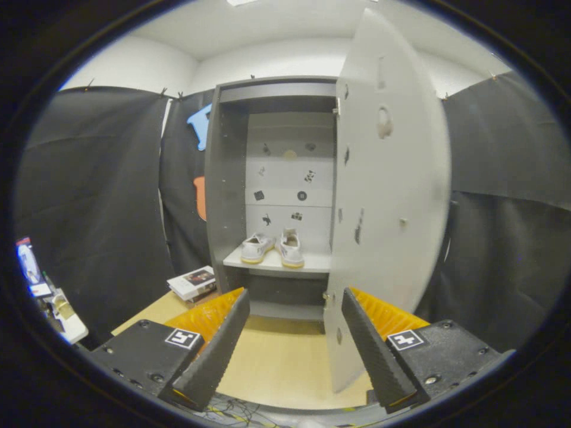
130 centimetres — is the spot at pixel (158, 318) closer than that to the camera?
yes
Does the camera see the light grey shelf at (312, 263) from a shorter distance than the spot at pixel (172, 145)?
yes
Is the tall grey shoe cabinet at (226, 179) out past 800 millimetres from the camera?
no
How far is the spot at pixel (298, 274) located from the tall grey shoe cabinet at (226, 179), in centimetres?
roughly 51.8 centimetres
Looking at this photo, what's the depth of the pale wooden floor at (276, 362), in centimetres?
roughly 42.8 centimetres
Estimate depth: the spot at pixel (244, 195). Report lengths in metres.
roughly 0.774 metres
